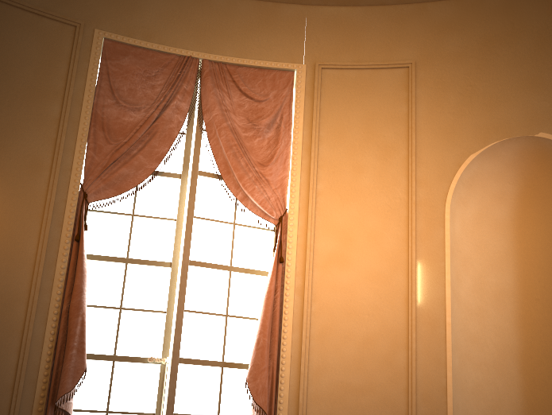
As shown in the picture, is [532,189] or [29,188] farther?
[532,189]

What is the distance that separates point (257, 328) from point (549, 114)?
2279 millimetres

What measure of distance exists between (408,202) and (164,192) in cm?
163

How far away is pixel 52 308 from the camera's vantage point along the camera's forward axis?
13.6 feet

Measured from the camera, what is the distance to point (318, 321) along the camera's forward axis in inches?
172

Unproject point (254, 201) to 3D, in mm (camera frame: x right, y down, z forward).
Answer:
(-137, -38, 4615)

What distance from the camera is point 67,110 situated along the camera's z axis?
452 cm

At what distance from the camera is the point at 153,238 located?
15.3 ft

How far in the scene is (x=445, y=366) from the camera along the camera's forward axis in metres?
4.11

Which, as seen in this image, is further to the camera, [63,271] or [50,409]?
[63,271]

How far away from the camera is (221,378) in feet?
14.4

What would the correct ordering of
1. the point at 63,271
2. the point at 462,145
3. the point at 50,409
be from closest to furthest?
the point at 50,409
the point at 63,271
the point at 462,145

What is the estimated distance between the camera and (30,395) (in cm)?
397

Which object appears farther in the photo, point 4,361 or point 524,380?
point 524,380

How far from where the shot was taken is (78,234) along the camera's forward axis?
4.30 m

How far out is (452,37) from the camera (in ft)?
15.9

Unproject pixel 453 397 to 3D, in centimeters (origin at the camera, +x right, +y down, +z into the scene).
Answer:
(104, 112, 406)

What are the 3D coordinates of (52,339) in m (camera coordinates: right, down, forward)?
(-1.27, 0.75, 4.09)

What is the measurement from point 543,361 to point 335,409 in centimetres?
137

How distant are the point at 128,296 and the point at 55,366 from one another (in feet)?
2.25

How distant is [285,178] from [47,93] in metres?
1.58

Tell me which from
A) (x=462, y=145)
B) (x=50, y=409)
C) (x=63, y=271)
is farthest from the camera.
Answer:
(x=462, y=145)

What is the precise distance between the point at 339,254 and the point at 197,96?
57.5 inches
